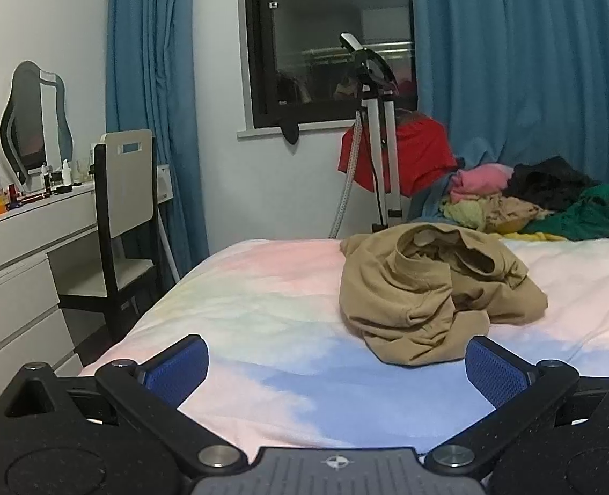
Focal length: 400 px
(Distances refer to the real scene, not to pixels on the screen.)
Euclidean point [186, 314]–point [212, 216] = 1.5 meters
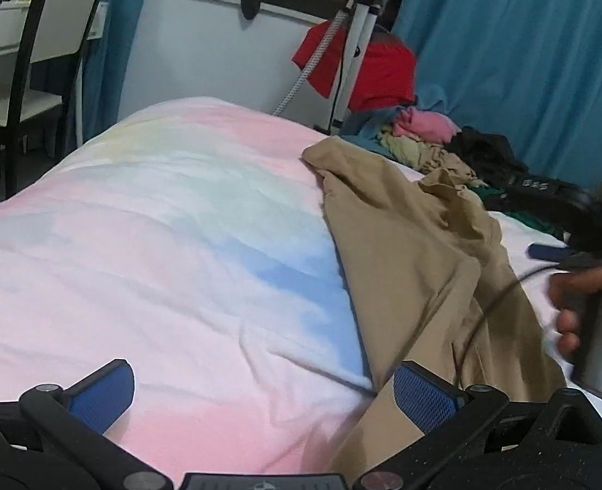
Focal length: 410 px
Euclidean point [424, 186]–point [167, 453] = 0.4 meters
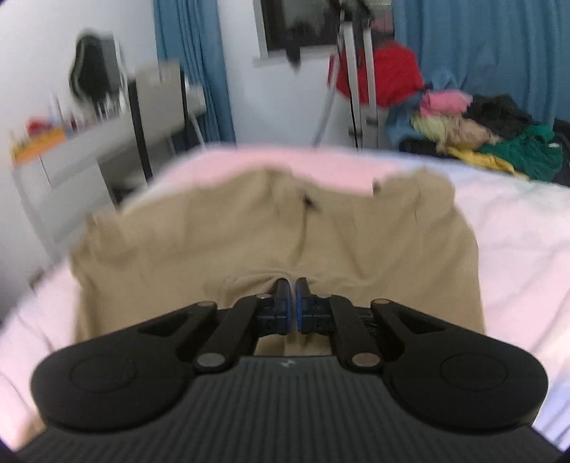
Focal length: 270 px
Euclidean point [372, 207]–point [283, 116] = 1.4 meters
